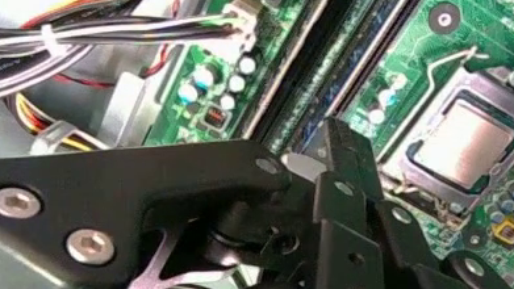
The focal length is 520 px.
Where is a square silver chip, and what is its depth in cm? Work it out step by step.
Pixel: (464, 146)
Edge pixels: (444, 177), (485, 113)
Size in pixels = sqrt((485 - 444)^2 + (177 - 113)^2) = 76 px
True size ≈ 3.2 cm
Distance = focal length * true size / size in pixels = 520 * 3.2 / 76 = 21.9 cm
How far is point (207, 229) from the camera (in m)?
0.112
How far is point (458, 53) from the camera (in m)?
0.200
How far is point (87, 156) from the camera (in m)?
0.090
